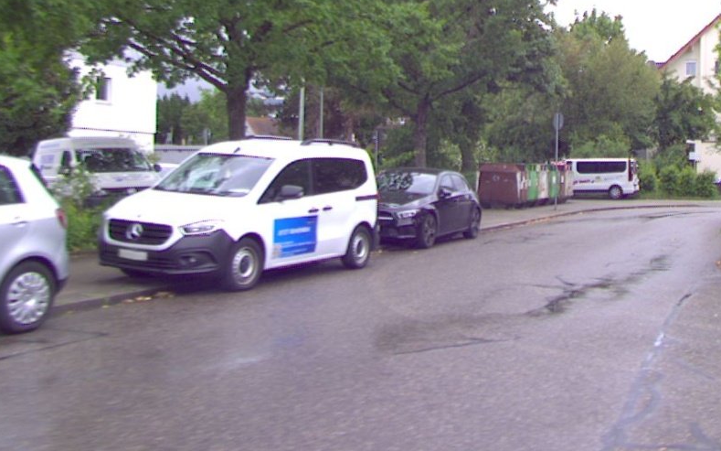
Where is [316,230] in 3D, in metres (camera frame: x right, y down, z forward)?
(-0.55, 0.05, 12.47)

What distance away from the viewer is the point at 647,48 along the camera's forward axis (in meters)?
58.5

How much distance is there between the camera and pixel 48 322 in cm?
887

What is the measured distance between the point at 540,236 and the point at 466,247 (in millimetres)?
2810

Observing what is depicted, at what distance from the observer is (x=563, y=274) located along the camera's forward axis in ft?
39.3

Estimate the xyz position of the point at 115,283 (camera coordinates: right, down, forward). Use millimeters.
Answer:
(-2742, 613, 10894)

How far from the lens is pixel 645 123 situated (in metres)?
61.7

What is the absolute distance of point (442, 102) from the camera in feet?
105

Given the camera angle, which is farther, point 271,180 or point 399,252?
point 399,252

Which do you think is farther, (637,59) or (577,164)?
(637,59)

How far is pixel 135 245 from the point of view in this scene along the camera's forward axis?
35.5ft

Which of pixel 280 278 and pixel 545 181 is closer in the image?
pixel 280 278

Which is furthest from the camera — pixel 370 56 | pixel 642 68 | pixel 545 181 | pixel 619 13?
pixel 619 13

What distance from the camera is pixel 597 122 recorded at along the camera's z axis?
1968 inches

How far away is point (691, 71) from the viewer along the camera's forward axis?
68.2 metres

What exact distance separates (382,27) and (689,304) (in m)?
15.4

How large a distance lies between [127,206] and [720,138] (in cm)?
821

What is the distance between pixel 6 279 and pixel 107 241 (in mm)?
2785

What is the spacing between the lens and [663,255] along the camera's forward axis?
1459 cm

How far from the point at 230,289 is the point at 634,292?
15.5ft

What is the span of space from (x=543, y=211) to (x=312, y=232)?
16.5 meters

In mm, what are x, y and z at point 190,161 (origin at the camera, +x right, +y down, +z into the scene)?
(-2218, -840, 12446)

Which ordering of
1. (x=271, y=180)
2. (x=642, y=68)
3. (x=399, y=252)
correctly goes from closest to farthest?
(x=271, y=180) → (x=399, y=252) → (x=642, y=68)
